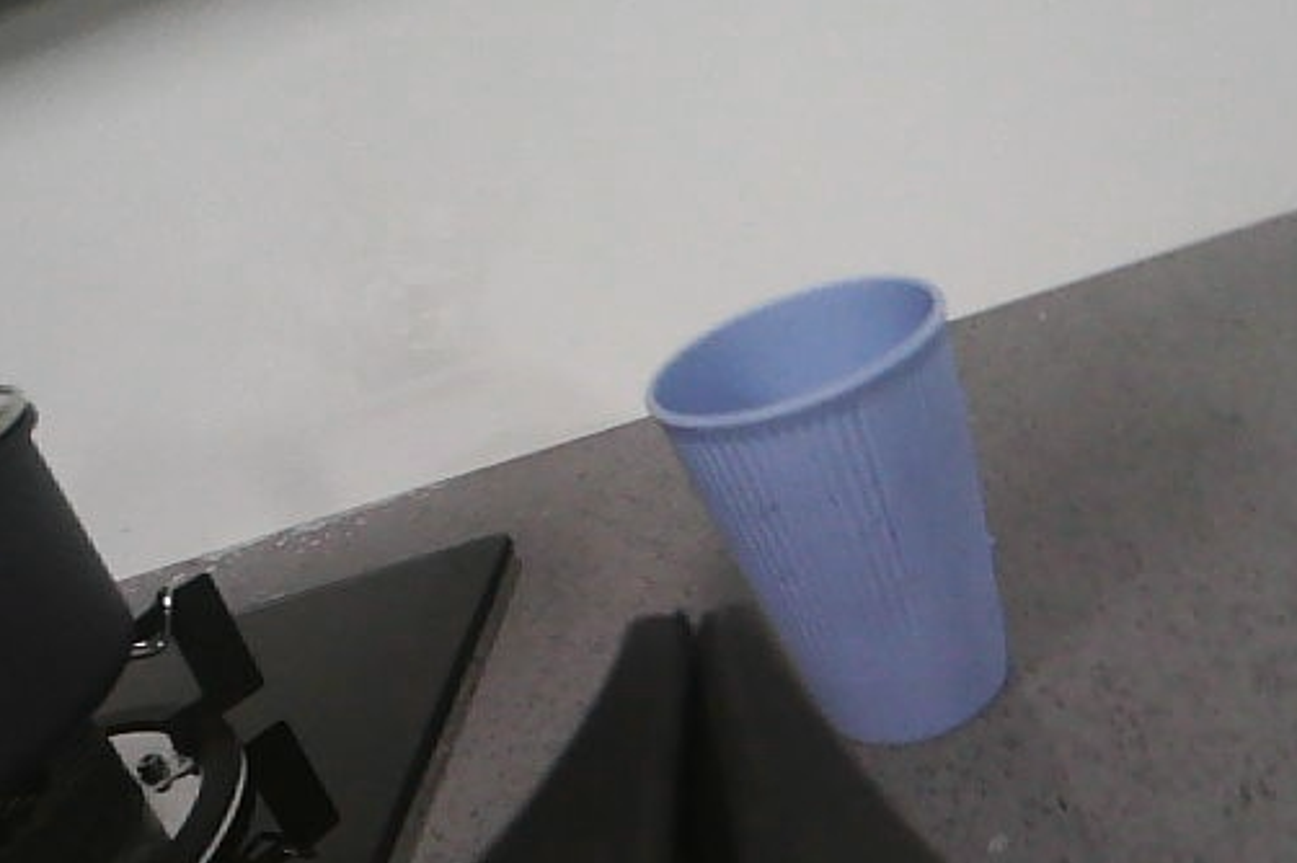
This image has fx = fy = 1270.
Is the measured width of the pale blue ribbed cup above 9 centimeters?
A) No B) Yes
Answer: A) No
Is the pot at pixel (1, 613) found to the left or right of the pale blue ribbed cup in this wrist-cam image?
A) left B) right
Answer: A) left
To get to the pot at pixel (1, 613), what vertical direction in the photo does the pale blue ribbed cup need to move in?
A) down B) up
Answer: A) down
